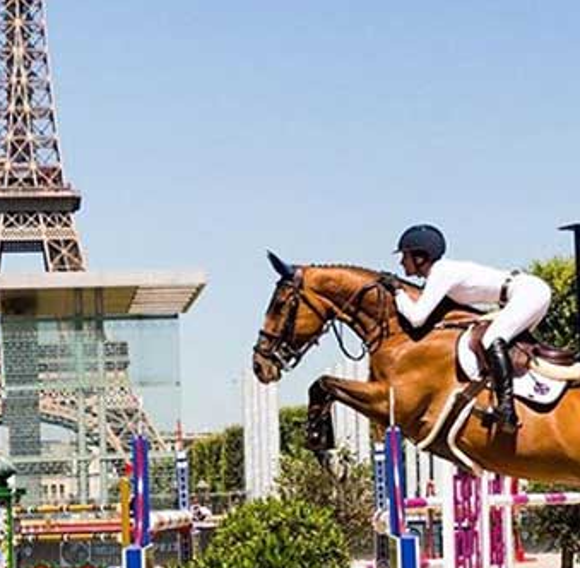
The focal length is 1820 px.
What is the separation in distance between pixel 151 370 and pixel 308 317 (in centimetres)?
3129

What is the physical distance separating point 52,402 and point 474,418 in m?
31.4

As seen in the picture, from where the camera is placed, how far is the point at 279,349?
8850 millimetres

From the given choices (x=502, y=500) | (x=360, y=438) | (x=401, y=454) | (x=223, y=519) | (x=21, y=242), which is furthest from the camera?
(x=21, y=242)

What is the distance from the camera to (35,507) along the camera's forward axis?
135 feet

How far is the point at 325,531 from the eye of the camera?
982 cm

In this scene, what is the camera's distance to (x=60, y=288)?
4065 centimetres

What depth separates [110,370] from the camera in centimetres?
4032

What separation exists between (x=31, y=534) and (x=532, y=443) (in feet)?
79.8

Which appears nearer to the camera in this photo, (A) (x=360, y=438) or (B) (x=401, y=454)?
(B) (x=401, y=454)

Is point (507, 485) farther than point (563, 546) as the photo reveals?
No

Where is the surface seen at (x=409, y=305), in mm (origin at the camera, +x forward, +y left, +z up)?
(8912, -586, -105)

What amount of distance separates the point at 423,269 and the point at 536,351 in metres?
0.71

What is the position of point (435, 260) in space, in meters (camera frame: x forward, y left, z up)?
(9.04, -0.72, 0.11)

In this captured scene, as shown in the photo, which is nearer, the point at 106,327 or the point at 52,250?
the point at 106,327

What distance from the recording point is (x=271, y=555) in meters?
7.01

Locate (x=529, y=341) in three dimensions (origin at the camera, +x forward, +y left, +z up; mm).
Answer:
(9165, -1205, -289)

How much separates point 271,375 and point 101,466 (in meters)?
31.5

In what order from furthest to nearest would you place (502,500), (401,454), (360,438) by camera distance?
(360,438)
(502,500)
(401,454)

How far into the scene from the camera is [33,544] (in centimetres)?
3278

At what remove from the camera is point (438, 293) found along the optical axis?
29.1ft

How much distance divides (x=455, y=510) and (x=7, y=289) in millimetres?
28335

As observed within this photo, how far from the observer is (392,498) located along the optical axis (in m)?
7.91
